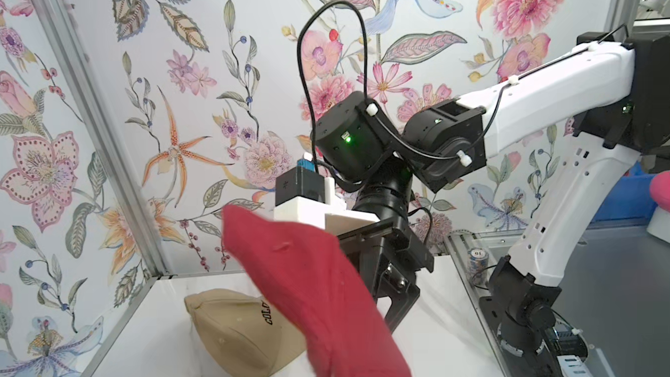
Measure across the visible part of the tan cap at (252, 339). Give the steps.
Actual span ≈ 17.3 cm
Edge pixels: (211, 290), (278, 370)
Apparent span = √((278 − 211)² + (370 − 290)²) = 104 px
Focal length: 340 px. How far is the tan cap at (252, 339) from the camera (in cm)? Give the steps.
Distance from the camera = focal length × actual span / apparent span = 340 × 17.3 / 104 = 56.6 cm
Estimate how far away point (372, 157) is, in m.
0.331
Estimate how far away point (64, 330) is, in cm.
62.2
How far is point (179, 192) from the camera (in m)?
0.800
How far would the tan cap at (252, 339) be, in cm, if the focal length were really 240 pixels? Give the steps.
Distance from the camera = focal length × actual span / apparent span = 240 × 17.3 / 104 = 39.9 cm
